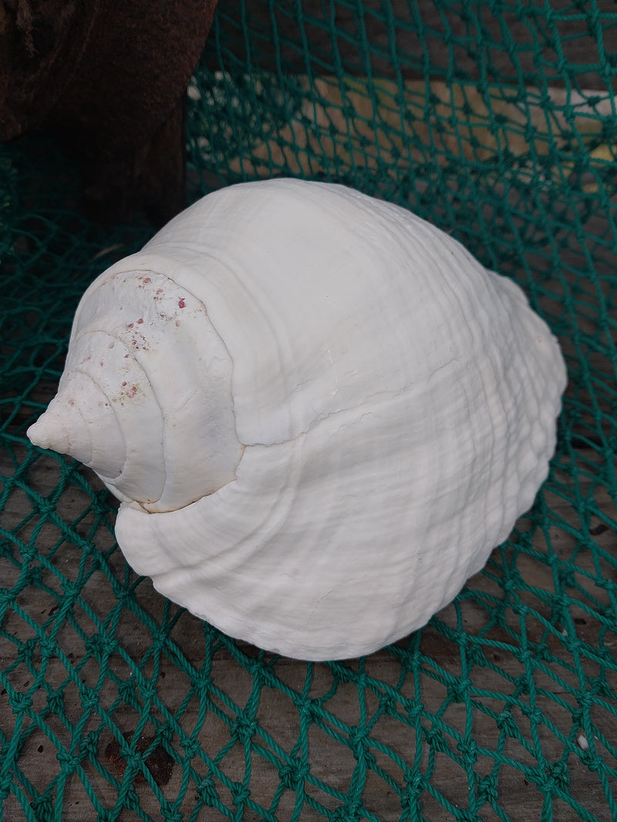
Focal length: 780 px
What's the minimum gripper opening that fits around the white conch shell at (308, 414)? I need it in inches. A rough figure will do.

6 inches

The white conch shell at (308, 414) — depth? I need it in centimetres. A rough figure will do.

25 centimetres

